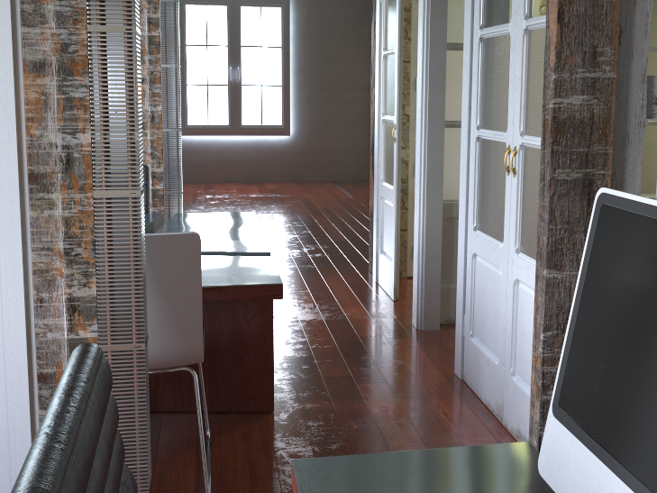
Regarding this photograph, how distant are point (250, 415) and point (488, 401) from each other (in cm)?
101

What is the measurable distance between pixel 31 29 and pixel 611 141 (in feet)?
4.90

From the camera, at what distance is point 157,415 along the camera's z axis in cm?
339

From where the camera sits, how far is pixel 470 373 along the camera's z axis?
3654 mm

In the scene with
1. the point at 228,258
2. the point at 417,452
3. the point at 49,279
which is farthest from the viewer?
the point at 228,258

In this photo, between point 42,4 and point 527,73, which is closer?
point 42,4

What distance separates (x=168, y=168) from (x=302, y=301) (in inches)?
47.1

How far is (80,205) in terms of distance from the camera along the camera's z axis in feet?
6.59

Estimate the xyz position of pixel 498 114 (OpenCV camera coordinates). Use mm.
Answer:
(701, -541, 3231)

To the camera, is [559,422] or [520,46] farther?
[520,46]

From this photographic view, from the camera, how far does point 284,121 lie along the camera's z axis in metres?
11.5

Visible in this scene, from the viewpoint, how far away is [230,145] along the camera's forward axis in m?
11.6

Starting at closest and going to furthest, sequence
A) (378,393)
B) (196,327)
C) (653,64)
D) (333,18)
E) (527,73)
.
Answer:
(196,327)
(527,73)
(378,393)
(653,64)
(333,18)

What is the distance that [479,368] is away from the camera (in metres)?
3.54

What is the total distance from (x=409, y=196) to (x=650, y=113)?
354 centimetres

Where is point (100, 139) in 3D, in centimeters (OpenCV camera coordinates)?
(-56, -27, 199)

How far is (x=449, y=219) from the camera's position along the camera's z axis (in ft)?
15.0

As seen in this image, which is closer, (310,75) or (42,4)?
(42,4)

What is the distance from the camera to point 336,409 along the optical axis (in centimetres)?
344

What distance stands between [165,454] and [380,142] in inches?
117

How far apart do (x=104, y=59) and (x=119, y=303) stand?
2.00ft

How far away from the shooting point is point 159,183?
510 cm

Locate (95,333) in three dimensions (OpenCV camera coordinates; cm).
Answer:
(-59, 22, 208)
